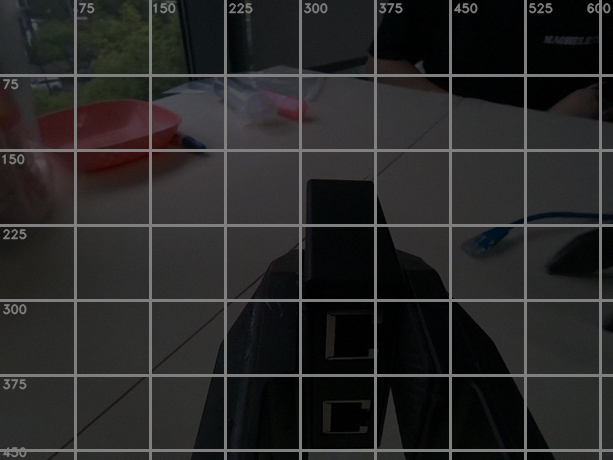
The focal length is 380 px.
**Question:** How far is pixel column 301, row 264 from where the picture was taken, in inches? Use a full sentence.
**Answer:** The camera sees pixel column 301, row 264 at a depth of 3.1 inches.

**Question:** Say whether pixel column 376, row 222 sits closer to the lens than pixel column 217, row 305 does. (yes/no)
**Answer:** yes

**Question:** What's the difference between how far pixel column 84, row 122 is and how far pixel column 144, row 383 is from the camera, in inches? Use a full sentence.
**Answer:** Pixel column 84, row 122 sits deeper in the scene than pixel column 144, row 383, by 10.6 inches.

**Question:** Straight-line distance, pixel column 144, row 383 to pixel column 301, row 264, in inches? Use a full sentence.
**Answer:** Going straight from pixel column 144, row 383 to pixel column 301, row 264 covers 5.6 inches.

